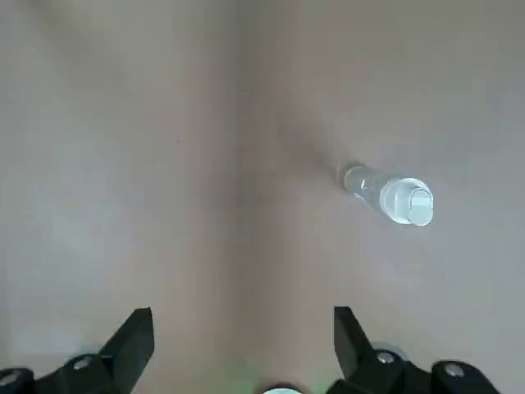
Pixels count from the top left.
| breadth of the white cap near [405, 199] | 2.6 inches. |
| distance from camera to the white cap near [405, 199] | 15.2 inches. |
